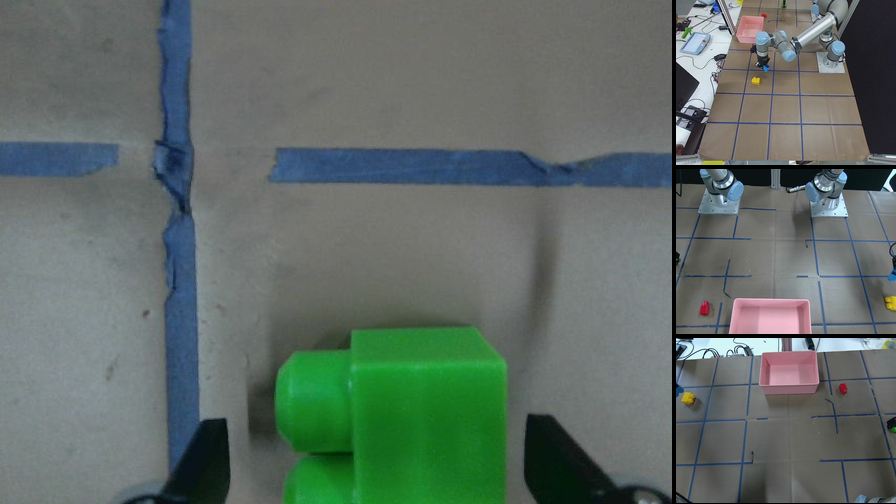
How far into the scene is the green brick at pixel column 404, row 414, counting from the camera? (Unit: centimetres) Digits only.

11.9

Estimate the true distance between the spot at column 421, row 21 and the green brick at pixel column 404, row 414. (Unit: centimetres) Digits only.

10.7

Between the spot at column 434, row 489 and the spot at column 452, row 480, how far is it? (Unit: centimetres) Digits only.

0.5

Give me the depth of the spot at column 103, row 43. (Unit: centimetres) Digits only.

14.2

